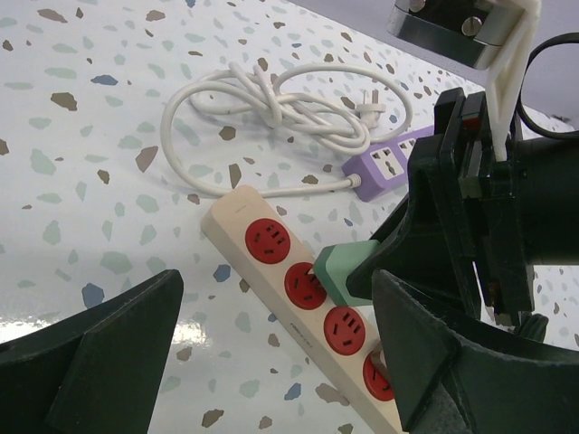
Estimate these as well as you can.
> Suppose a check flags an error unless the purple power strip at pixel <381, 167> sits left of the gripper from the camera's view. Would the check pass?
No.
> If the photo were rotated 180 degrees, which side of the beige power strip at pixel <242, 225> would the purple power strip at pixel <381, 167> be on, left or right?
Left.
